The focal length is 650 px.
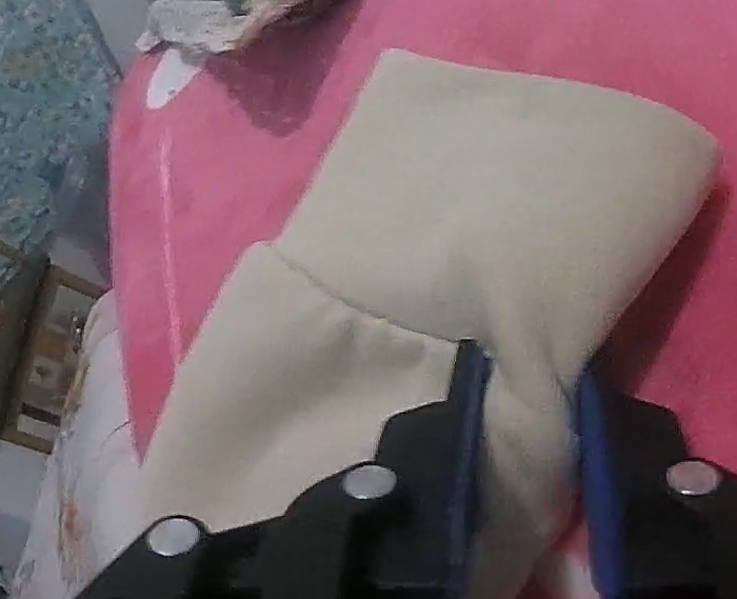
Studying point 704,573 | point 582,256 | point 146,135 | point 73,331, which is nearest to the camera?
point 704,573

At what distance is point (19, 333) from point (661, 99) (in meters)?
1.35

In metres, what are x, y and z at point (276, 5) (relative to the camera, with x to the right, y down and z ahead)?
(-0.040, -0.110, 0.229)

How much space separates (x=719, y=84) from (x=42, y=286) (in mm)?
1328

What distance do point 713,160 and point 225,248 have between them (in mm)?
166

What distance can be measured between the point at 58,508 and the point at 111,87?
1.43 meters

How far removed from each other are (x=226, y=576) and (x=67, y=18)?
1753mm

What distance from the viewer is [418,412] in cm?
10.1

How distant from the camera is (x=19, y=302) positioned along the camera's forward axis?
1313 millimetres

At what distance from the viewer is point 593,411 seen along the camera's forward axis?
9.4cm

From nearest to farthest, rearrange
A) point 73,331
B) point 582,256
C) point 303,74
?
point 582,256
point 303,74
point 73,331

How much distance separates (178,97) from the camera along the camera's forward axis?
12.98 inches

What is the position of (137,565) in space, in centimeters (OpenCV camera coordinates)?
(-3.0, 3.3, 7.3)

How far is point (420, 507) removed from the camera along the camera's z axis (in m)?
0.08

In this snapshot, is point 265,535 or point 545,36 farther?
point 545,36

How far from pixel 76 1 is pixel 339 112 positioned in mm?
1609

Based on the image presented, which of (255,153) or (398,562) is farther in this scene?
(255,153)

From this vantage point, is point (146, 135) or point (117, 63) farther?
point (117, 63)

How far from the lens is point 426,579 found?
7.1cm

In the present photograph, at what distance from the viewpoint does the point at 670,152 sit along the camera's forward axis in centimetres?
10.1

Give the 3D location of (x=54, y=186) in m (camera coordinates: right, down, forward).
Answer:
(-0.895, -0.272, 1.648)

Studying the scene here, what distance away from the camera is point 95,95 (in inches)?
62.51

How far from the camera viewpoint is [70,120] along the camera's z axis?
1600 mm
